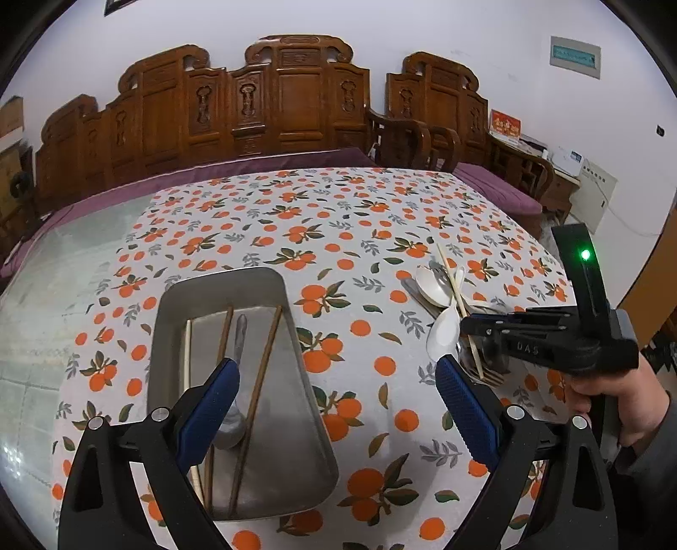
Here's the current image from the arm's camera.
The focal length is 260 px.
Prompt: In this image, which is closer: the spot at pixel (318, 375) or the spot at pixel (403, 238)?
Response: the spot at pixel (318, 375)

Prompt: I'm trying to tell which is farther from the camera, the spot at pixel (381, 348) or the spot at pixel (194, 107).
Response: the spot at pixel (194, 107)

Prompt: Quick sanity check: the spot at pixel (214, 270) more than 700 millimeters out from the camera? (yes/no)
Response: no

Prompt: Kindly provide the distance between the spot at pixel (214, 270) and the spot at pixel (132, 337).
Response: 141 millimeters

